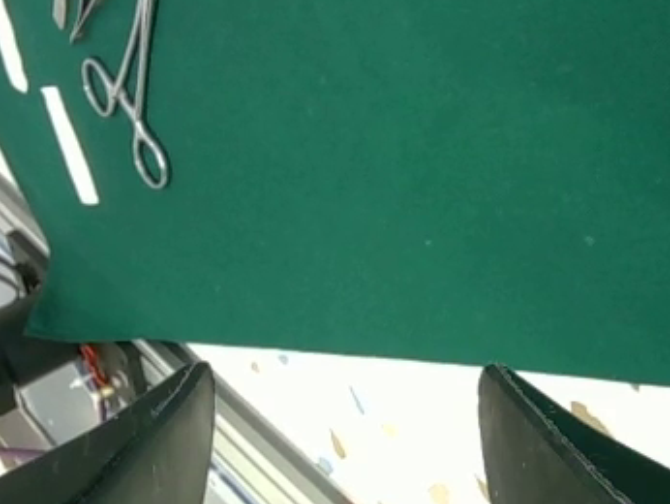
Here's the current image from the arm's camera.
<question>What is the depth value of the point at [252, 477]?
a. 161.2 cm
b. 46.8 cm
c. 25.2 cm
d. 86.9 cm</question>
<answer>b</answer>
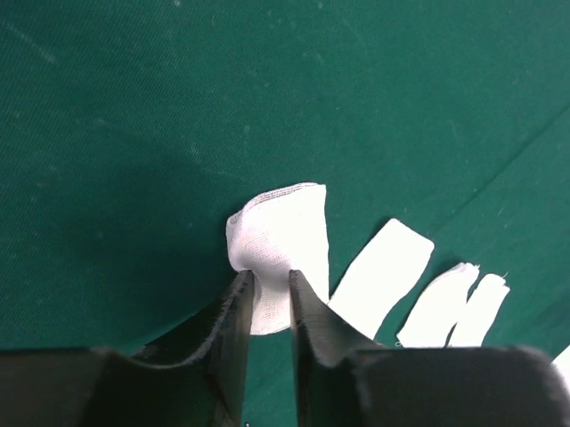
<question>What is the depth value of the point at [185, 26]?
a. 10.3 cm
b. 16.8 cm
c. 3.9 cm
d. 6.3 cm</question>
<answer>a</answer>
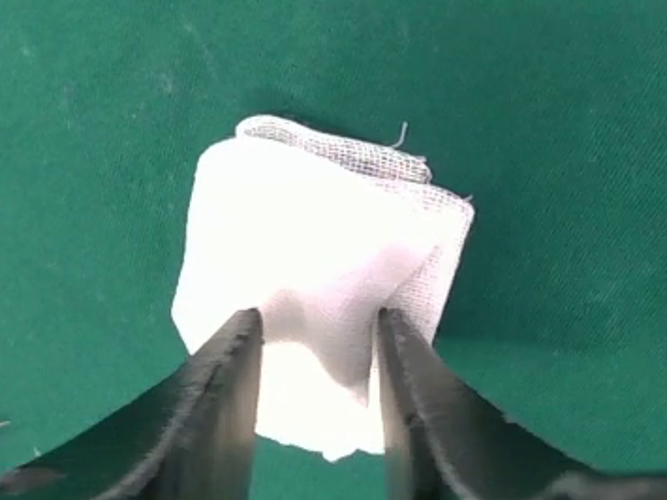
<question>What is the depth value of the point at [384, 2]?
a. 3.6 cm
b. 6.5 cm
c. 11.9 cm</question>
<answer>c</answer>
